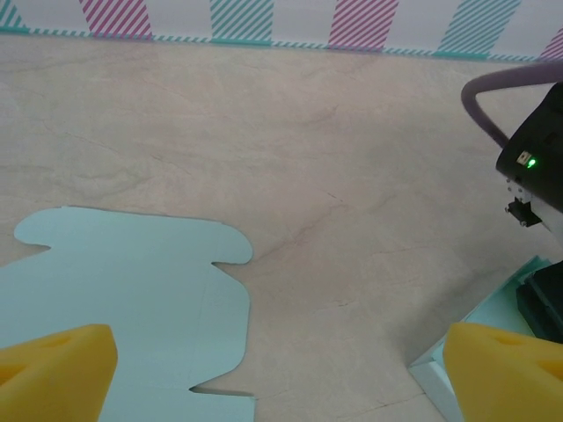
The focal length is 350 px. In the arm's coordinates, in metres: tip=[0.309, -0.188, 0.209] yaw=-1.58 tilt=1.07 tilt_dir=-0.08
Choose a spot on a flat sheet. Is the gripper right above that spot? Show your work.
Flat sheet: at (132, 299)
Going straight down, the gripper lands at: (247, 411)
Offset right in the picture ≈ -0.099 m
Offset up in the picture ≈ 0.081 m
Picture right, in the arm's axes = (cos(yaw), sin(yaw)) = (cos(-1.58), sin(-1.58)) = (-0.009, -1.000)
Picture up, in the arm's axes = (-sin(yaw), cos(yaw)) = (1.000, -0.009)
Move = offset right × picture right + offset up × picture up = -0.099 × (-0.009, -1.000) + 0.081 × (1.000, -0.009) = (0.082, 0.098) m
New position = tip + move = (0.309, -0.188) + (0.082, 0.098) = (0.391, -0.090) m
Length of the move = √(0.082² + 0.098²) = 0.128 m
Lined up (within 0.02 m)? 0.128 ≥ 0.02, so no
